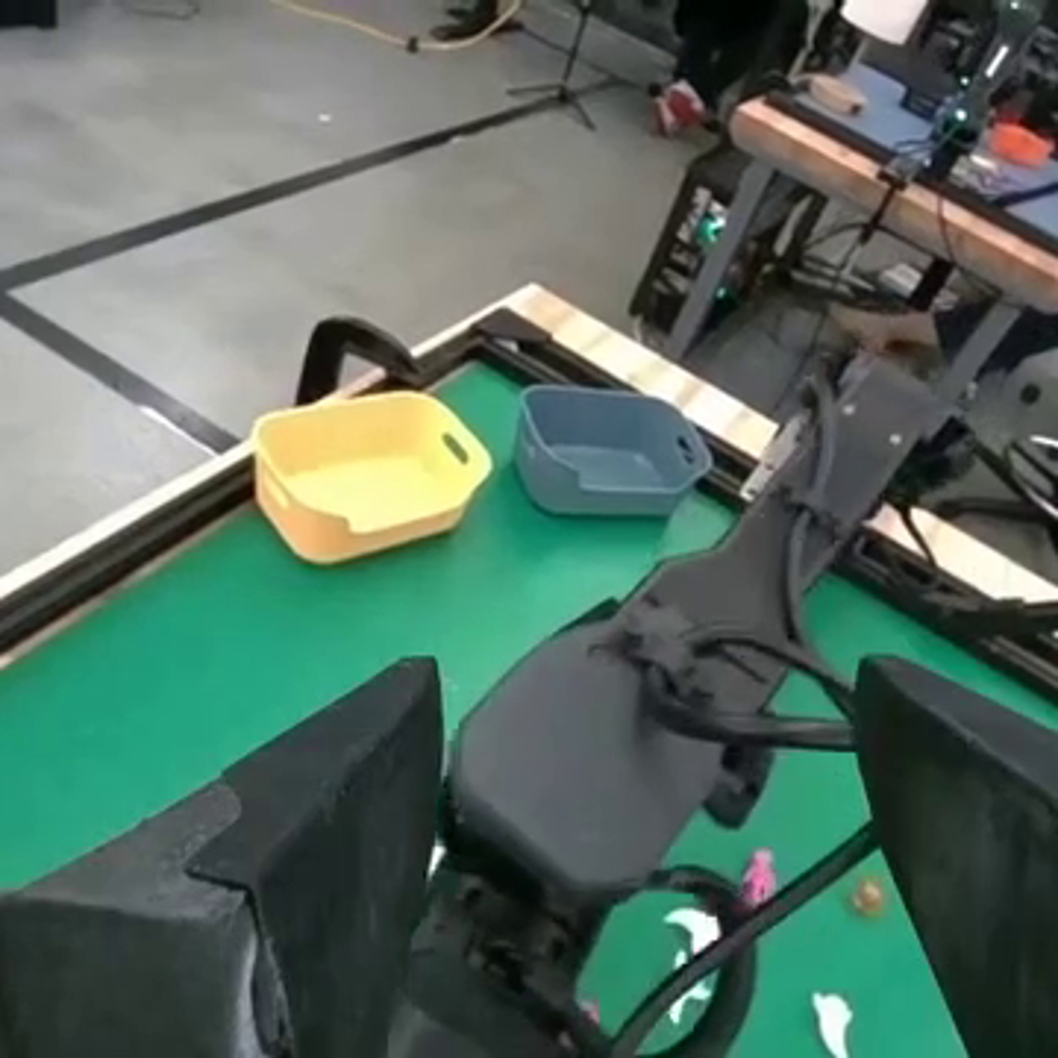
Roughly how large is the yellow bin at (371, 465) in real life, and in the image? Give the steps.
Physical span ≈ 16.9 cm
Edges: (261, 496), (485, 451)
Span in pixels = √((485 - 261)² + (496 - 451)²) = 228 px
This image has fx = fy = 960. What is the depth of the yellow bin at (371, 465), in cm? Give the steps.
Distance = focal length × physical span / span in pixels = 960 × 16.9 / 228 = 71.2 cm
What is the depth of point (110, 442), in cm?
198.9
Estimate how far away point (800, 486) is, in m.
0.397
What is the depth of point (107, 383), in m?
2.115
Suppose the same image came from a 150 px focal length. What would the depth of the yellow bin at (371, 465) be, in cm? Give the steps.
Distance = focal length × physical span / span in pixels = 150 × 16.9 / 228 = 11.1 cm
